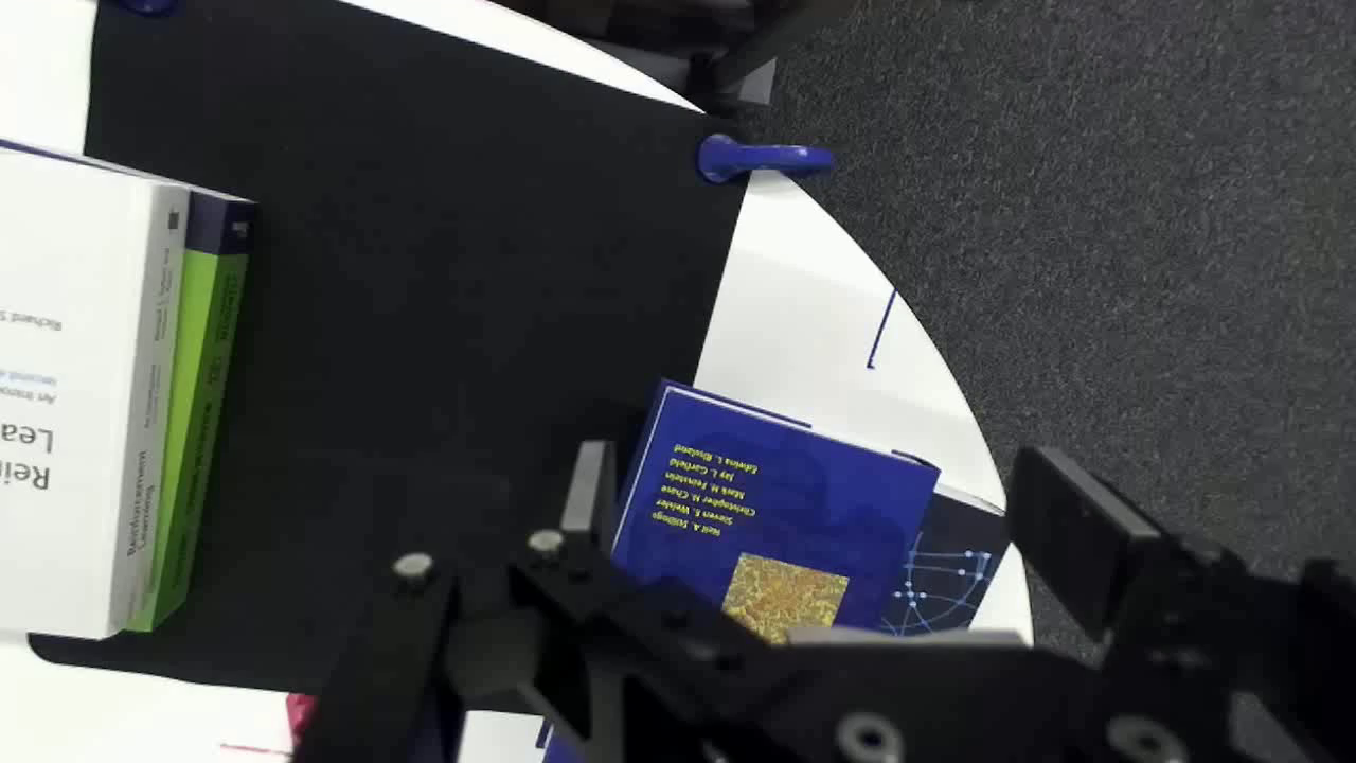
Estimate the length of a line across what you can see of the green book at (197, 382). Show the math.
True size ≈ 25.1 cm
Opposite edges: (162, 624), (224, 198)
Size in pixels = √((224 − 162)² + (624 − 198)²) = 430 px
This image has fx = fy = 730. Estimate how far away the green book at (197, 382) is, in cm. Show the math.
Distance = focal length × true size / size in pixels = 730 × 25.1 / 430 = 42.6 cm
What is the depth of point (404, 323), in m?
0.446
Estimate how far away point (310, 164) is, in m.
0.419
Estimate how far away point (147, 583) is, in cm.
39.8
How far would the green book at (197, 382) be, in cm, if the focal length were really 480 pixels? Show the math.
Distance = focal length × true size / size in pixels = 480 × 25.1 / 430 = 28.0 cm
